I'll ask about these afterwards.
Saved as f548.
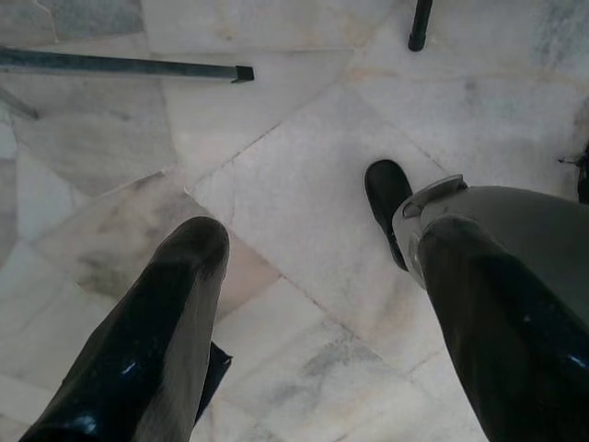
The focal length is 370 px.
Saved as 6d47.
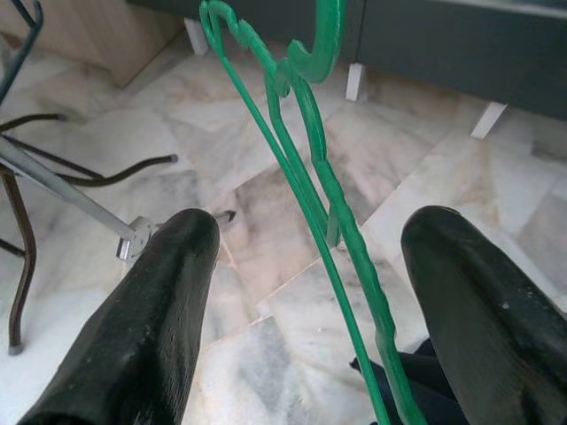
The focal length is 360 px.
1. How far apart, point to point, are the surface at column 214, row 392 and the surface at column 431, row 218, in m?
0.751m
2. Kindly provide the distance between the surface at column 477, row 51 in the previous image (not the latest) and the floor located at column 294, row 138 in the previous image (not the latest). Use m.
0.304m
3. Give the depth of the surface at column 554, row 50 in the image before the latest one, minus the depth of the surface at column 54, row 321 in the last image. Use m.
-0.265m
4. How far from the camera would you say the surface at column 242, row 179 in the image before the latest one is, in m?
0.616m
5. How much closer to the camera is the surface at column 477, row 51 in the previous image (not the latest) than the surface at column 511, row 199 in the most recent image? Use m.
0.344m
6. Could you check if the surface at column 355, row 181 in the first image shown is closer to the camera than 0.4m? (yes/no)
no
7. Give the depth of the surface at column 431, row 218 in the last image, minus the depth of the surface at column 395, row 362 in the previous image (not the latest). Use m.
-0.566m
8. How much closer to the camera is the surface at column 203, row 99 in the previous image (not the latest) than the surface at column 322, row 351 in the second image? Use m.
0.157m
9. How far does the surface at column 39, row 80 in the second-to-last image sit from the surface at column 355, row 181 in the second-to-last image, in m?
0.558m
